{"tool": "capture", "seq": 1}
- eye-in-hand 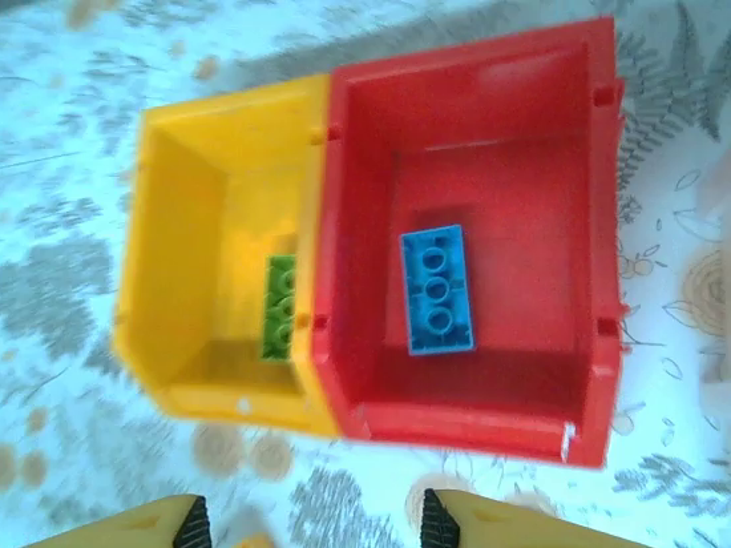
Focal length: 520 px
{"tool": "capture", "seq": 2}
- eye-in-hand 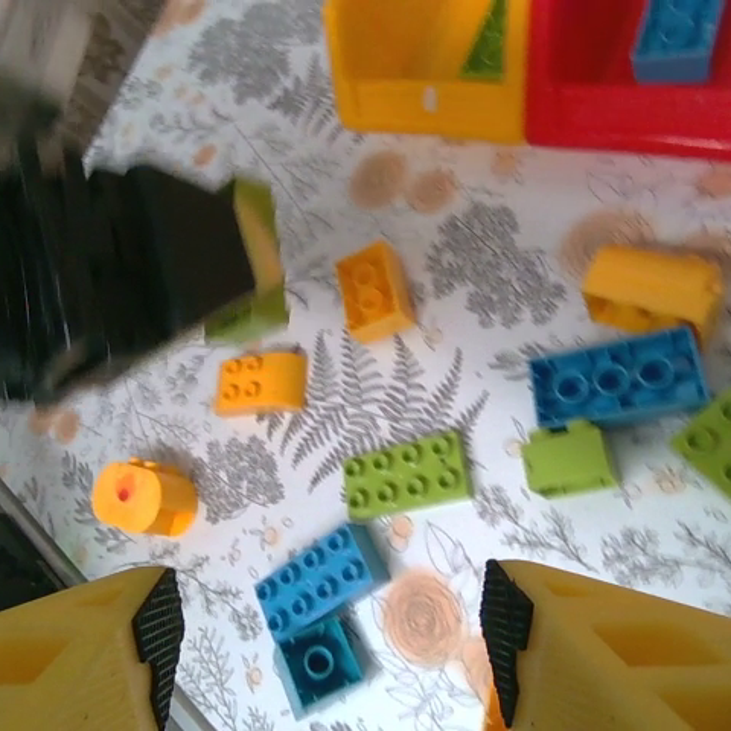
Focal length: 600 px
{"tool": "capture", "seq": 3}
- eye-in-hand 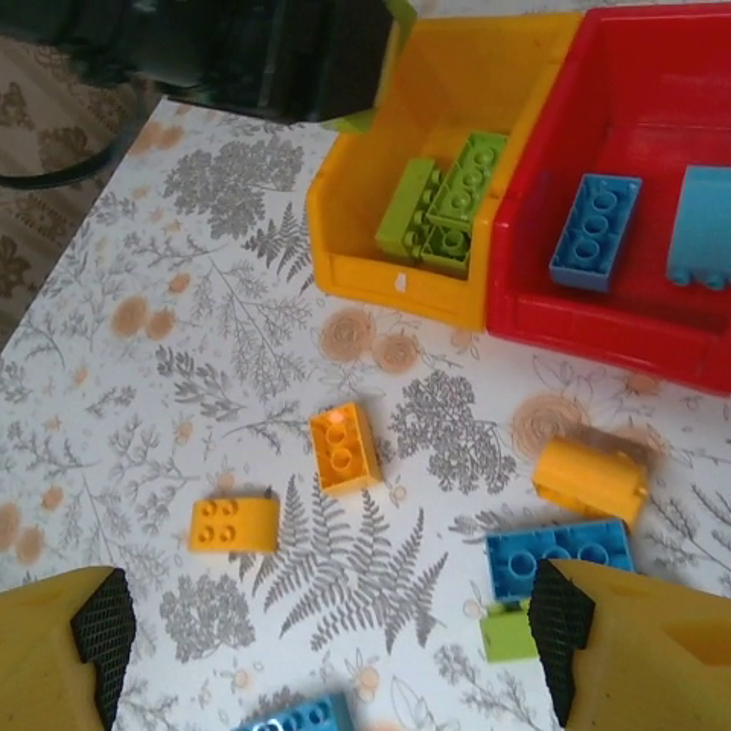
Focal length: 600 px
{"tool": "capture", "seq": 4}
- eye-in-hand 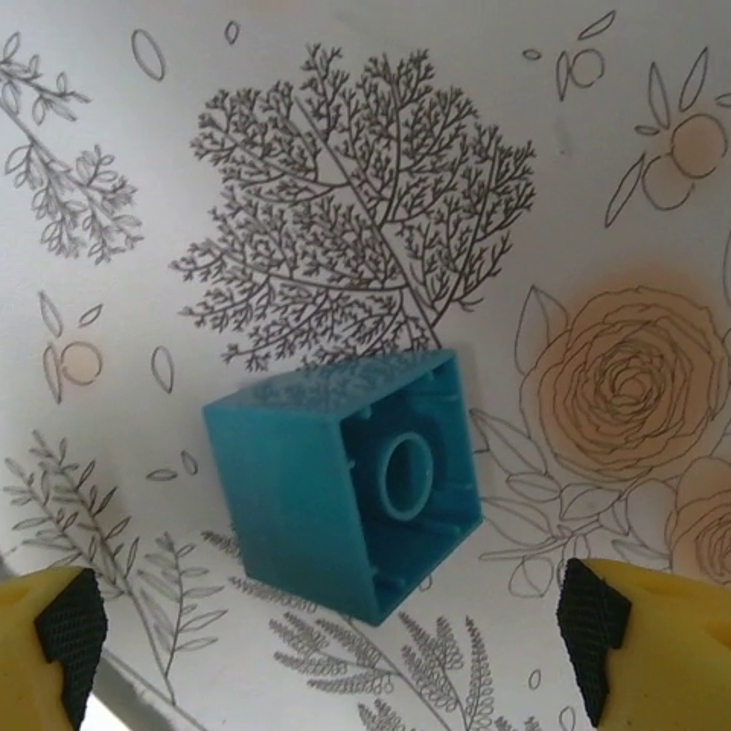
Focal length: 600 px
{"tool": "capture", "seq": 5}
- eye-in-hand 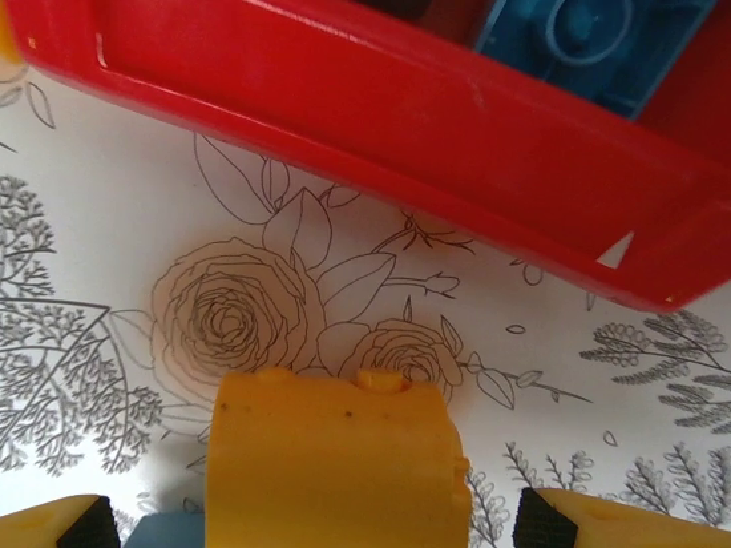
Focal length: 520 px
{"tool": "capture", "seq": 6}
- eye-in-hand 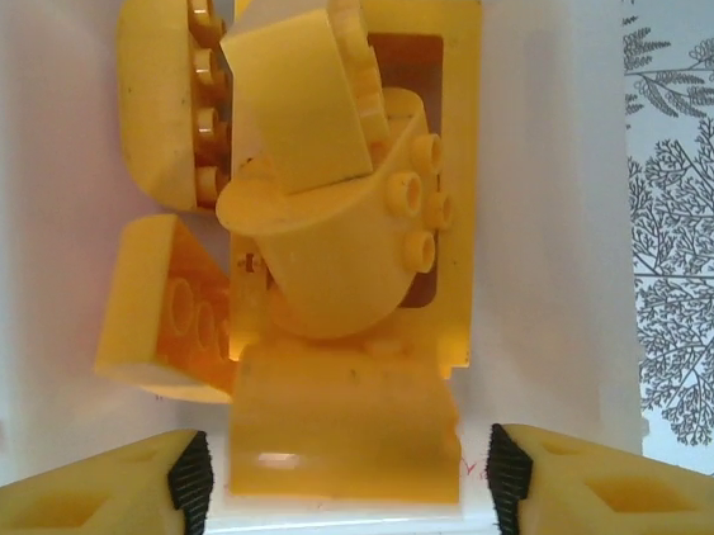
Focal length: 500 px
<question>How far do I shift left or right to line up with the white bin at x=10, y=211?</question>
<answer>From here, 61 millimetres to the left.</answer>
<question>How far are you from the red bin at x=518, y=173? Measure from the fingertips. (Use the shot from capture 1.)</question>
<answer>Roughly 244 millimetres.</answer>
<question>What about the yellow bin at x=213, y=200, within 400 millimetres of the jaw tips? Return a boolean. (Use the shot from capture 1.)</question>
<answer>True</answer>
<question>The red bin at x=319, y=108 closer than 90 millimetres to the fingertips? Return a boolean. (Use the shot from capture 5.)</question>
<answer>True</answer>
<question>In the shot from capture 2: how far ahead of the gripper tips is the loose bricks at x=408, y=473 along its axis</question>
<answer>The loose bricks at x=408, y=473: 171 millimetres.</answer>
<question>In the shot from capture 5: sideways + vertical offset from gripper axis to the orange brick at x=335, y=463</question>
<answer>Approximately 4 millimetres to the right and 9 millimetres up.</answer>
